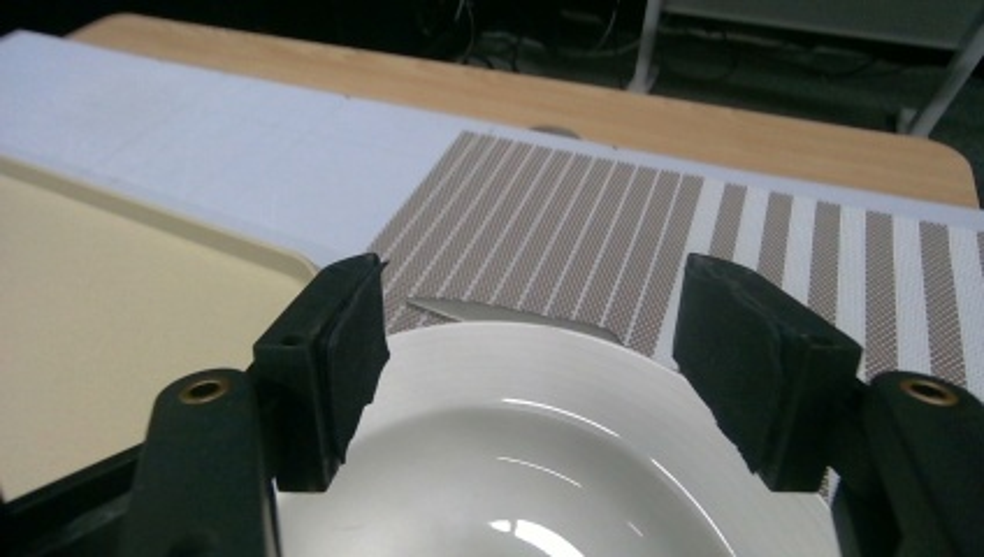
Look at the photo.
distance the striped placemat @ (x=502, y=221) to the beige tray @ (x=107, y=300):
204 mm
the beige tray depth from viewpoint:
252 mm
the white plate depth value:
174 mm
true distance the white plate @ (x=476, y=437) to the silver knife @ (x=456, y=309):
73 mm
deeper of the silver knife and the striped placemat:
The striped placemat
